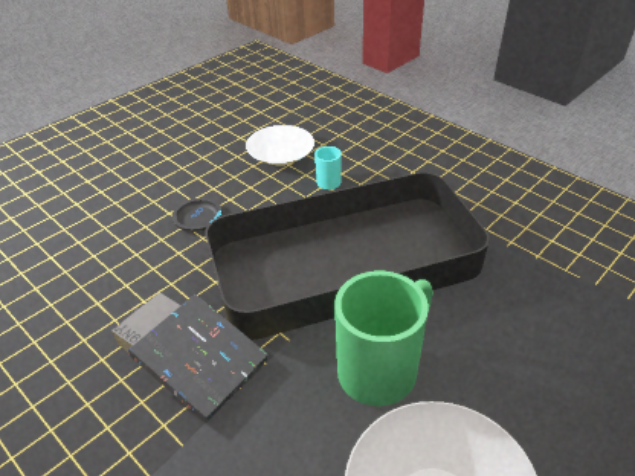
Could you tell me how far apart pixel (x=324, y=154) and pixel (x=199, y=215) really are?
Around 6.8 inches
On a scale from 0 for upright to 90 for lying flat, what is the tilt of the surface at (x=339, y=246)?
Around 90°
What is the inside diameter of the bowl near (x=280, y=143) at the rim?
Around 3.5 inches
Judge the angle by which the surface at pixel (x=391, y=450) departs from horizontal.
Around 44°
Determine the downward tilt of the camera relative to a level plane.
Around 42°
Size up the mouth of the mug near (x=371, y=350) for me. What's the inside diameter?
Around 2.5 inches
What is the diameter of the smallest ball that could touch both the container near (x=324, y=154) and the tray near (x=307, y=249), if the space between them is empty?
Around 2.2 inches
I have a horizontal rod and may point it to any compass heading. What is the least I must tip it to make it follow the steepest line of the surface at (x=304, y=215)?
Around 89°
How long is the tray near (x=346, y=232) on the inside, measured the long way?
Around 10.9 inches
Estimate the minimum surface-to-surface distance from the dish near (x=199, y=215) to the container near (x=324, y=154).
Around 5.0 inches
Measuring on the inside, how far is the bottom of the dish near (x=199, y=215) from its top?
Around 0.3 inches
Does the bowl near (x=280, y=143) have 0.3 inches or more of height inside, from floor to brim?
Yes
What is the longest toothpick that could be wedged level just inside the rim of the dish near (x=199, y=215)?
Around 1.9 inches
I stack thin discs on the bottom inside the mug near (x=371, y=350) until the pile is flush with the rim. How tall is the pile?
Around 3.5 inches
